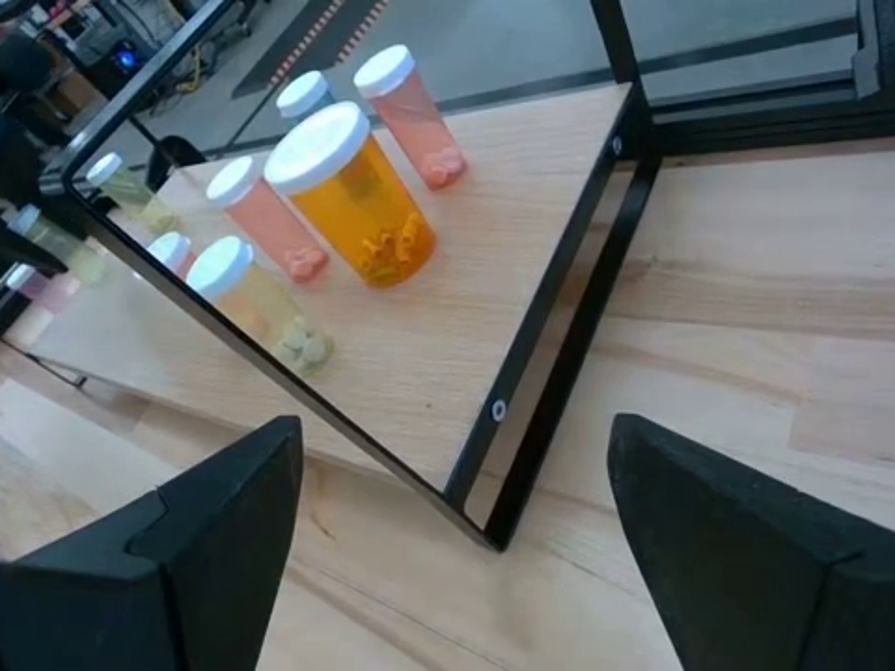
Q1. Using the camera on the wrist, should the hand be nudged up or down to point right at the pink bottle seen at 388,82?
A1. up

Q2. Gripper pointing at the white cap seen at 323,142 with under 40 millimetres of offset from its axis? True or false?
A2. false

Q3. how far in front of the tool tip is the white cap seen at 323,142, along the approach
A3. roughly 136 millimetres

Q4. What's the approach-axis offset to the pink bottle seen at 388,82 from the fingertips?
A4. roughly 171 millimetres

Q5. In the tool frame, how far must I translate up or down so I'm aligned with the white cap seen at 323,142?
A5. up 45 millimetres

